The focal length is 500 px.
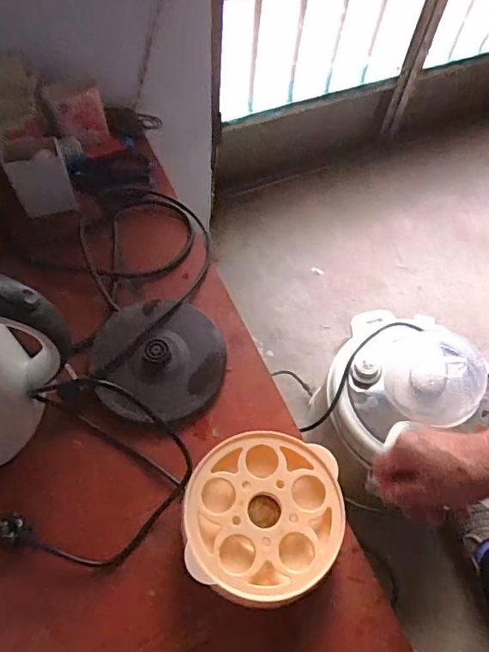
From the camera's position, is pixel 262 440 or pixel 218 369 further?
pixel 218 369

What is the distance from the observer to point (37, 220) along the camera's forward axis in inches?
26.02

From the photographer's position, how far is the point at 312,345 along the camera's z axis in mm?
1077

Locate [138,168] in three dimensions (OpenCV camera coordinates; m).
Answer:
(-0.154, -0.229, 0.722)

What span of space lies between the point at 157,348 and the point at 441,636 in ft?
2.139

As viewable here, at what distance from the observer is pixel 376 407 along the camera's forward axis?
743mm

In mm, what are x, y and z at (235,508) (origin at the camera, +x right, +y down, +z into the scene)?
(-8, 164, 445)

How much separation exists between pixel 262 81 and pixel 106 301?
2.317ft

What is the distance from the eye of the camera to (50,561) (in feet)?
1.519

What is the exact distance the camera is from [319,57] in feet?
3.528

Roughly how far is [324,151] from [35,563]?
3.732 feet

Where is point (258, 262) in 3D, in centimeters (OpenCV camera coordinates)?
(3.3, -15.0, 116.2)

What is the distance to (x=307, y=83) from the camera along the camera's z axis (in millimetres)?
1117

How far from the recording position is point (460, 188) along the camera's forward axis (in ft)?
4.491

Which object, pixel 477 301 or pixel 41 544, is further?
pixel 477 301

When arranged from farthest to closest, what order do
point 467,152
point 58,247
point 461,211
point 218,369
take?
point 467,152
point 461,211
point 58,247
point 218,369

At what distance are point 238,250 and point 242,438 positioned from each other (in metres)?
0.743

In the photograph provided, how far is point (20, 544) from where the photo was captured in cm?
46.6

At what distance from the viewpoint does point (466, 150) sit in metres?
1.424

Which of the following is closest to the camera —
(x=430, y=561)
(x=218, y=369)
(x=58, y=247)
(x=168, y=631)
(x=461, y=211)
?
(x=168, y=631)

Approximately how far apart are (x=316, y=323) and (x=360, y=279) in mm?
165

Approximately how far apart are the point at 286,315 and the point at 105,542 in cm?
71.8
